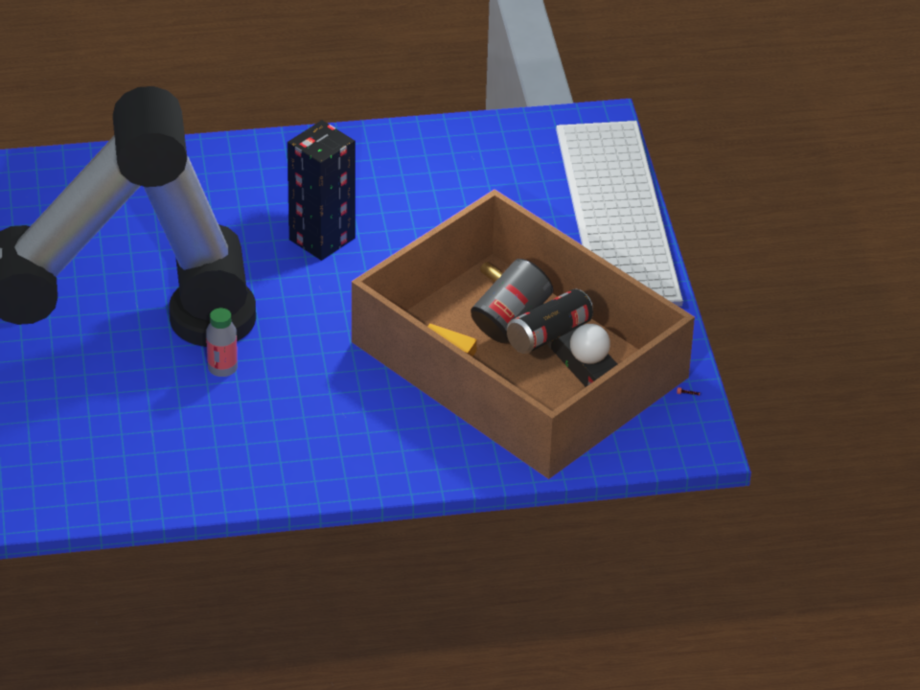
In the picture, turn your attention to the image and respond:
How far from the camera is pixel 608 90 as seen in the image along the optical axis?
21.249 ft

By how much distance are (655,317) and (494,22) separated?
1815 mm

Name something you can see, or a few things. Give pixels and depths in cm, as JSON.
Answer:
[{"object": "can", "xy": [550, 321], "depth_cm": 436.9}, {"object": "box", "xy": [321, 190], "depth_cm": 455.9}]

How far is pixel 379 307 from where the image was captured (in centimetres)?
441.9

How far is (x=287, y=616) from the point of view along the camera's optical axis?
210.88 inches

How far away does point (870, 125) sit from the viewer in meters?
6.410

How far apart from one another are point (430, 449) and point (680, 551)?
4.056 feet

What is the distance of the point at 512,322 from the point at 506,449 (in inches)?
7.16

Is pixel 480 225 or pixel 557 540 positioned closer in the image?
pixel 480 225

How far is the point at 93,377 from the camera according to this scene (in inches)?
175.34

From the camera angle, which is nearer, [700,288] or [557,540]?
[557,540]

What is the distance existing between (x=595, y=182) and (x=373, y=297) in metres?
0.527

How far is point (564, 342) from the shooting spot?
14.663ft

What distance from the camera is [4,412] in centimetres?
439.5

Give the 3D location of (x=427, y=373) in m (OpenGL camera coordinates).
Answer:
(-0.046, -0.041, -4.411)

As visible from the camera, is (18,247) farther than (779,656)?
No

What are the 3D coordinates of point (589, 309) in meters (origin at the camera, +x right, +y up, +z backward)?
(0.188, 0.052, -4.419)

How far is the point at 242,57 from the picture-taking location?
6.535m
